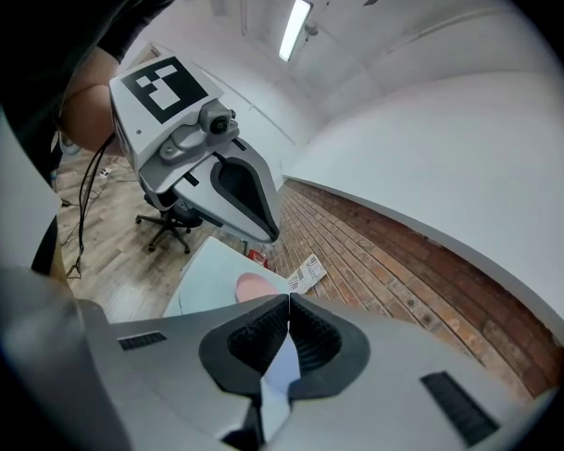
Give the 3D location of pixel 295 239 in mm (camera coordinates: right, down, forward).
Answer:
(134, 135, 1342)

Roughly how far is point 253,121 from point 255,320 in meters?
3.797

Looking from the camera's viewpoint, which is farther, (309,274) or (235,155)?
(309,274)

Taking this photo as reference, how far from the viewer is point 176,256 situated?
4.441ft

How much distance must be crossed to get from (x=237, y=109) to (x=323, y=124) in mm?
2192

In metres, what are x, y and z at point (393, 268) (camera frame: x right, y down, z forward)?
(0.496, 0.193, 0.511)

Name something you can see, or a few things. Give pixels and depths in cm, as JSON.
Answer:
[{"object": "pink plate", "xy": [257, 283], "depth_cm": 70.1}]

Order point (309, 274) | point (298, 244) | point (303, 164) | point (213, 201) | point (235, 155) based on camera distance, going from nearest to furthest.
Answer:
point (213, 201) → point (235, 155) → point (309, 274) → point (298, 244) → point (303, 164)

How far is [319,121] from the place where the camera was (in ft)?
10.055

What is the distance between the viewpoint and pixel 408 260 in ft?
1.531

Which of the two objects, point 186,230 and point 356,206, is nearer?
point 356,206

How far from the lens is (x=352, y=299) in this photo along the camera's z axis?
58.1cm

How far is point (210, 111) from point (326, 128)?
3.535m

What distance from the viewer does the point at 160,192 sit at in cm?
8.4

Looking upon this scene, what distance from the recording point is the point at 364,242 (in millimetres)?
721

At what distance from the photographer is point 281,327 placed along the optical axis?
3.77 inches

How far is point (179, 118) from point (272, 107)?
3.890 m

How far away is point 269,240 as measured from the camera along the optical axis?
133 mm
